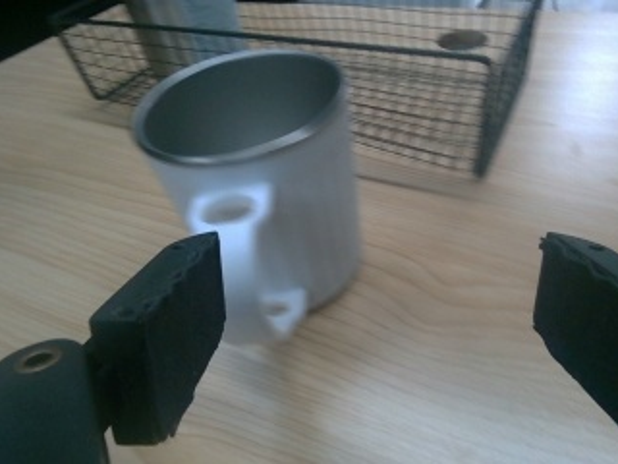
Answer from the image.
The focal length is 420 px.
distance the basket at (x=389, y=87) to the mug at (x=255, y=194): 26 cm
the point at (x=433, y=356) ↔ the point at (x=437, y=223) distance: 8 cm
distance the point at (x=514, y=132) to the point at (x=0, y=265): 35 cm
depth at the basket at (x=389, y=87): 36 cm
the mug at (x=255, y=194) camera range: 14 cm
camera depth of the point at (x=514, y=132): 29 cm
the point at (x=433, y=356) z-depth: 19 cm
